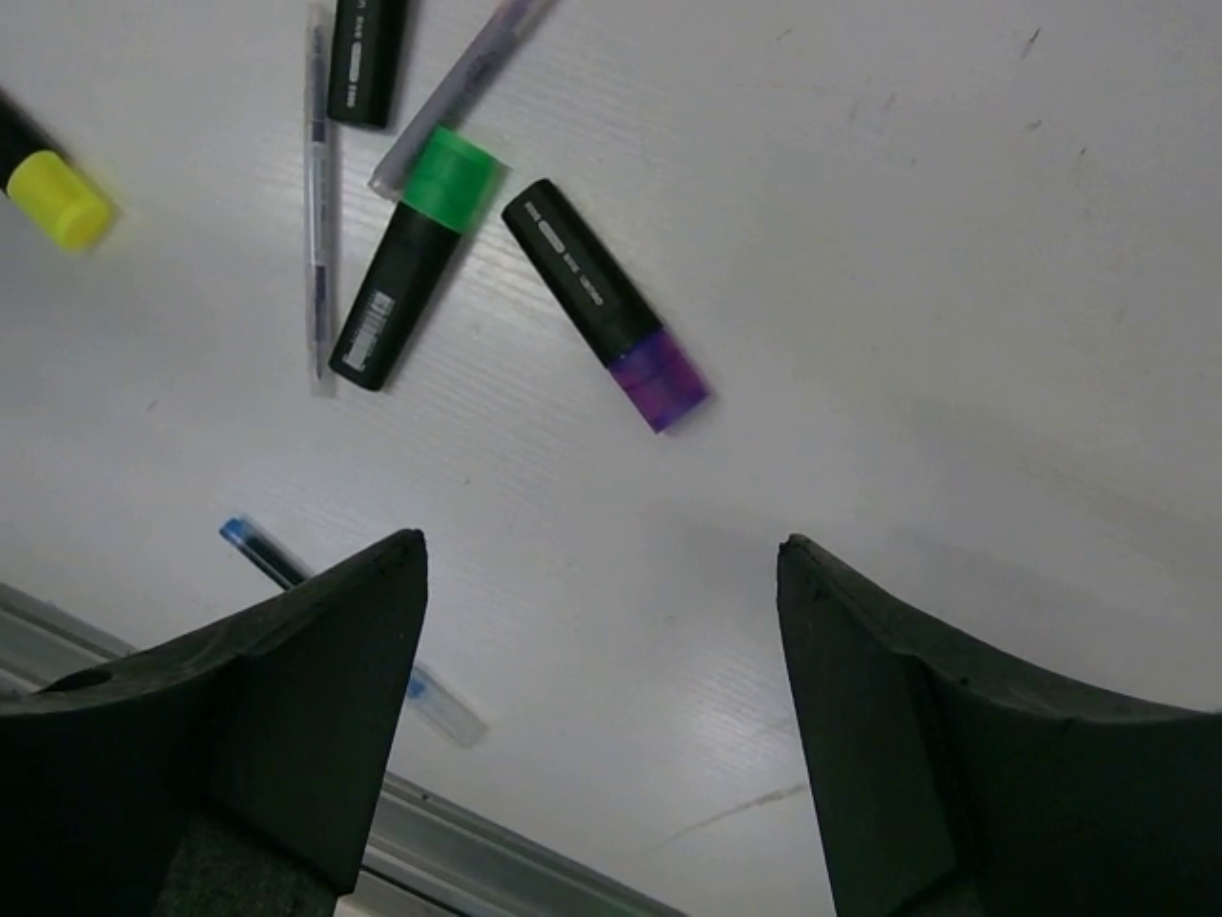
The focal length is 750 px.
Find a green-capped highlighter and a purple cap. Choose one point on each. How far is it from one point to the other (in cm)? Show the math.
Green-capped highlighter: at (451, 182), depth ≈ 28.3 cm
Purple cap: at (655, 373), depth ≈ 28.1 cm
Offset across the image ≈ 10.6 cm
Depth offset = 28.3 − 28.1 = 0.2 cm
Straight-line distance = √(offset across the image² + depth offset²) = √(10.6² + 0.2²) = 10.6 cm
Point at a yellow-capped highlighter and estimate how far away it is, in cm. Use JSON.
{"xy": [44, 186], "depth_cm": 30.4}
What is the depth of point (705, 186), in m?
0.285
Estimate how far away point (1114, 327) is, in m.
0.272
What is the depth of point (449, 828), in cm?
33.1
